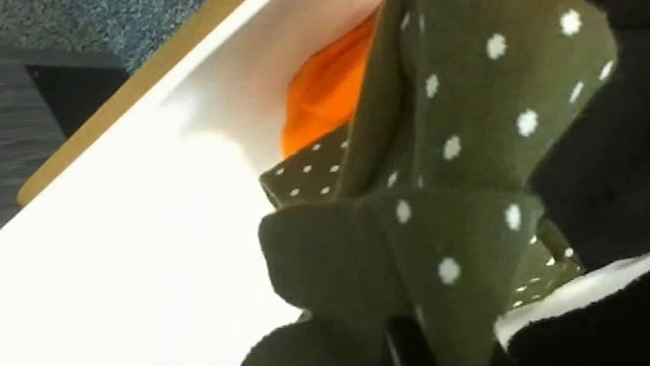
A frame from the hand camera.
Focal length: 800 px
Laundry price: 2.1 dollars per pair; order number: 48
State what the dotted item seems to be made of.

It seems to be made of soft knitted fabric.

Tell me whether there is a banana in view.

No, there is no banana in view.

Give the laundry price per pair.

2.1 dollars

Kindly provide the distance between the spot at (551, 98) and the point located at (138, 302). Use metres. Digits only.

0.331

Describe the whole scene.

Olive-green fabric with white dots is bunched up close to the camera, in front of a bright white surface with a tan edge. Something bright orange shows behind it, and dark areas fill much of the right side. Speckled blue-grey and dark grey flooring is visible at the upper left.

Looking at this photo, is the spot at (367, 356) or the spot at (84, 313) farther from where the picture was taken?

spot at (84, 313)

